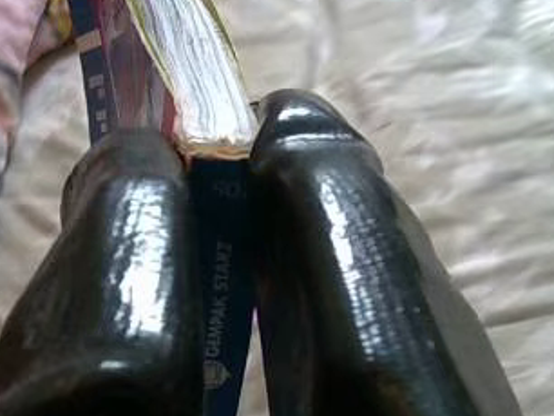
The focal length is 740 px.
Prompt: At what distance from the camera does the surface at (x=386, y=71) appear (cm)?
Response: 52.1 centimetres

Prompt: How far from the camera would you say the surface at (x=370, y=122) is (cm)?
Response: 48.5 centimetres

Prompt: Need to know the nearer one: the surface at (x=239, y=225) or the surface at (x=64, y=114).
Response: The surface at (x=239, y=225)

